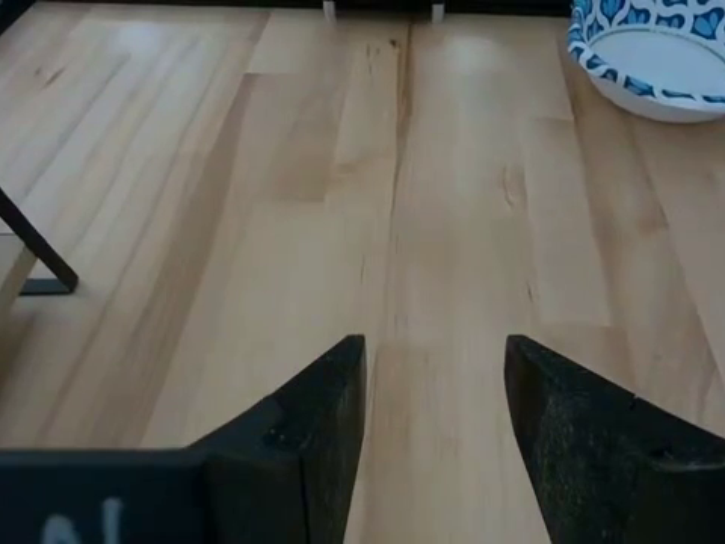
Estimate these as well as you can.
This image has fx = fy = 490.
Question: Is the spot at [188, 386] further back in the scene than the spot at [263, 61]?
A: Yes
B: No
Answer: B

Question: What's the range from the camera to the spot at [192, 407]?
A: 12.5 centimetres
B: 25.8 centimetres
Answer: B

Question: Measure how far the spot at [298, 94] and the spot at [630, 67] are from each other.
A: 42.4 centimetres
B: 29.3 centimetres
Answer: B

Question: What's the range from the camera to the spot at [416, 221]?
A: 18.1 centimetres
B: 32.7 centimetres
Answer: B

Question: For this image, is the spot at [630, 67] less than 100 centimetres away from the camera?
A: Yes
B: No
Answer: A

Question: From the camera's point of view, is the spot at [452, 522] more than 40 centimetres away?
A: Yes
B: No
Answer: B

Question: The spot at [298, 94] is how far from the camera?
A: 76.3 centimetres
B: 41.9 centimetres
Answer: B

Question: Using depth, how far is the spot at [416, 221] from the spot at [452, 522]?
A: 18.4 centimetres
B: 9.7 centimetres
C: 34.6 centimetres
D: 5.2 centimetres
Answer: A

